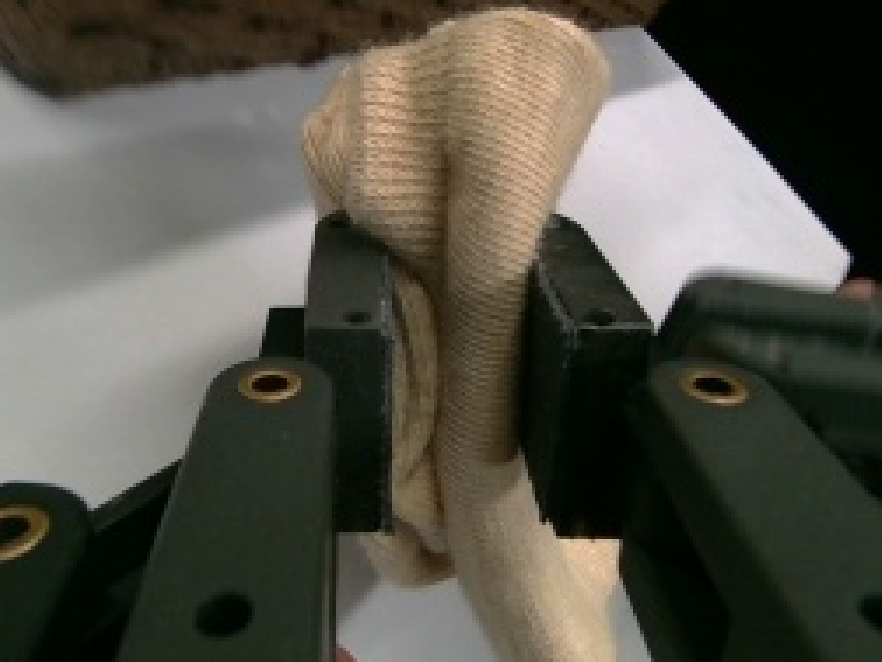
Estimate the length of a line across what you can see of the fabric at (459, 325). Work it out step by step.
Real size: about 7.3 cm
Edge pixels: (453, 23), (465, 594)
Size in pixels = sqrt((465 - 453)^2 + (594 - 23)^2) = 571 px
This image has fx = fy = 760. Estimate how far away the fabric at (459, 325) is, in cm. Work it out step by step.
Depth = focal length * real size / size in pixels = 760 * 7.3 / 571 = 9.7 cm
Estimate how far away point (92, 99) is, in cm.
16.0
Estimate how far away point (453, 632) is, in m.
0.136
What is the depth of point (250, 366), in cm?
7.4
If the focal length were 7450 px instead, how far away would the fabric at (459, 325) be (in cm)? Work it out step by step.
Depth = focal length * real size / size in pixels = 7450 * 7.3 / 571 = 95.2 cm
